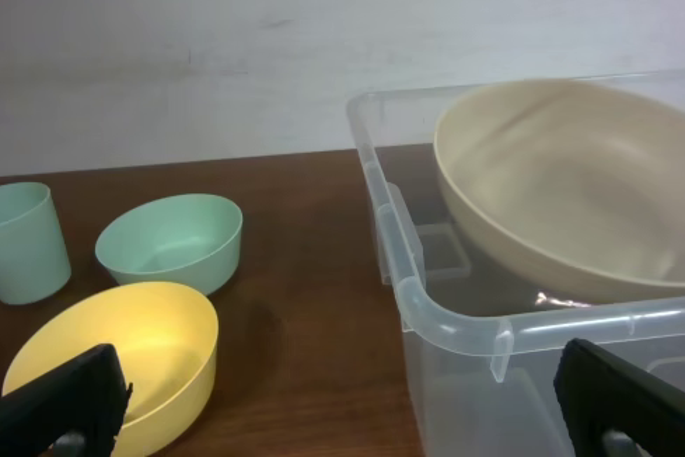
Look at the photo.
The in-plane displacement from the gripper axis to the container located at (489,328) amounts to 5.2 centimetres to the right and 3.9 centimetres down.
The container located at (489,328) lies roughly 8.6 centimetres from the fingertips.
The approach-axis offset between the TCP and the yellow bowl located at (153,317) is 17.9 centimetres.
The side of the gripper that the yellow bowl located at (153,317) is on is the left.
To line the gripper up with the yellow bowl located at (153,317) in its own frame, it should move 13.5 centimetres to the left and 13.7 centimetres down.
